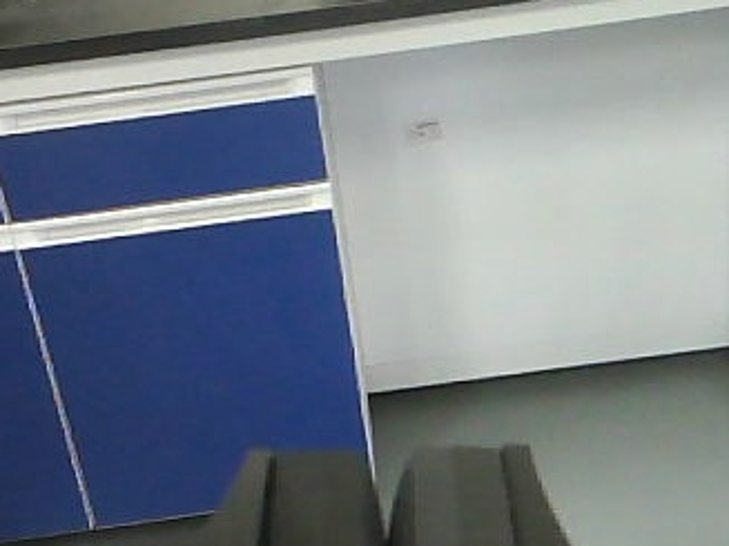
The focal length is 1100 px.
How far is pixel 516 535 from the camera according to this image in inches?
3.84

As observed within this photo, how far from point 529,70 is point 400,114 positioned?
0.207 meters

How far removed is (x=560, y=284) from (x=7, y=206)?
896 millimetres

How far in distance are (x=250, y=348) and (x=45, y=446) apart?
30.5cm

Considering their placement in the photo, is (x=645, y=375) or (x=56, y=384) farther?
(x=645, y=375)

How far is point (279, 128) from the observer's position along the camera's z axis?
51.63 inches

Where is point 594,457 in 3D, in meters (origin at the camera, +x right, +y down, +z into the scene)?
(0.347, 0.280, 1.669)

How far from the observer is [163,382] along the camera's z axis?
4.731 ft

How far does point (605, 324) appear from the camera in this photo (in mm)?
1847

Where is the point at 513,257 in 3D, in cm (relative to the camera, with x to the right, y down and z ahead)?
(24.4, -2.5, 178.9)

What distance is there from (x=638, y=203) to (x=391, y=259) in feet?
1.334

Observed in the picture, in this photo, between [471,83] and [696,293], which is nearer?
[471,83]

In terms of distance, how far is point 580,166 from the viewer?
172.8cm

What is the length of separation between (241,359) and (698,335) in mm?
840

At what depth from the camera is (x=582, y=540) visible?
150.2 cm

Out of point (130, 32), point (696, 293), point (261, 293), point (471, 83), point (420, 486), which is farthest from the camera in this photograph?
point (696, 293)

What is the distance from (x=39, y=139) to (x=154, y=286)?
0.228 meters

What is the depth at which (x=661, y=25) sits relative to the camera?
5.371 feet

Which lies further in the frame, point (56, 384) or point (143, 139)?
point (56, 384)

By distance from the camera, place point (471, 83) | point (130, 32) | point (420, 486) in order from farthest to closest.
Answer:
point (471, 83) → point (130, 32) → point (420, 486)

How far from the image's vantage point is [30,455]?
1476 millimetres

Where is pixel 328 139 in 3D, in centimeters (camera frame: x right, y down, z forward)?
(-4.7, -17.6, 144.8)

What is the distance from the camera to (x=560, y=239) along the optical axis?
177.9 cm
